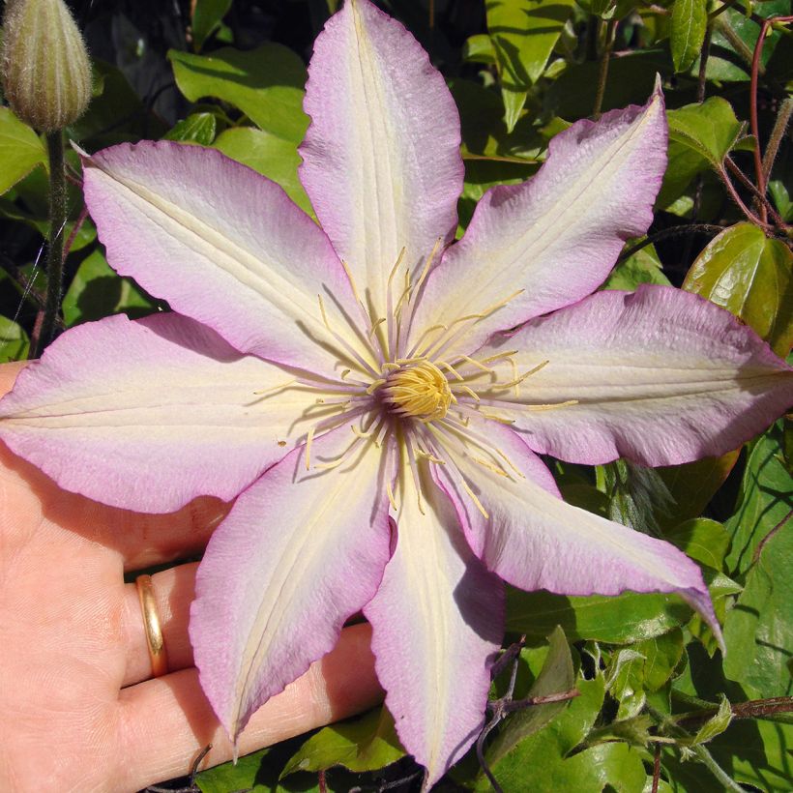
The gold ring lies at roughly 280 mm from the camera.
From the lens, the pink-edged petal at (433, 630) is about 241 mm away.
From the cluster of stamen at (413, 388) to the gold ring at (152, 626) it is 81 mm.
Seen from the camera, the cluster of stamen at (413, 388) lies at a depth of 250 mm.
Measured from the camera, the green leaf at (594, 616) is 257 mm away.
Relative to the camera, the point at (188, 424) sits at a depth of 238 mm.
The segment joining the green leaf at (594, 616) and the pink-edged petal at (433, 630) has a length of 36 mm.
